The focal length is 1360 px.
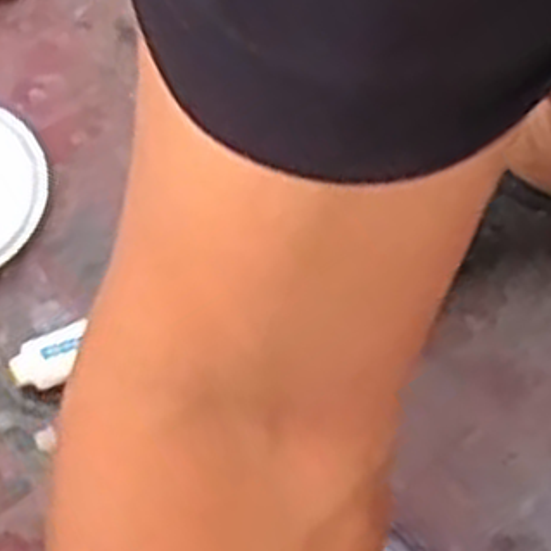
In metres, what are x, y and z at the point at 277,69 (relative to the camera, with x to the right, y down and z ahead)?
(0.000, -0.035, 0.233)

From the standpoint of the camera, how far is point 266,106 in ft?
0.778

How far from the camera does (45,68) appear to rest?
78.6 cm

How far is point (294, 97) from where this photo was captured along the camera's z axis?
235mm

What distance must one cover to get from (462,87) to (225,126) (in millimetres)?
42

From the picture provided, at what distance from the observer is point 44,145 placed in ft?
2.491

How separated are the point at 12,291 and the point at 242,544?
436 millimetres

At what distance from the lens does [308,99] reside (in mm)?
234

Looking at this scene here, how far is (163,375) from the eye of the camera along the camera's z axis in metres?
0.287

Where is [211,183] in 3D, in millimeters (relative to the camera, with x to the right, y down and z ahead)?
(-12, -17, 253)

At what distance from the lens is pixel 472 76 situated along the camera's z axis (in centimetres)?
23.4

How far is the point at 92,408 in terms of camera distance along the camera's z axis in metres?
0.301

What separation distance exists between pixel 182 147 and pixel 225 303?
0.105ft

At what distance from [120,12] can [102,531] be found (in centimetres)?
54.0

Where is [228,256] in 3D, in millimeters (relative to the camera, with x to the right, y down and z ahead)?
(-9, -4, 258)

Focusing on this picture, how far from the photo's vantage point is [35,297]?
2.334 feet

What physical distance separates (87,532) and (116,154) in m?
0.470
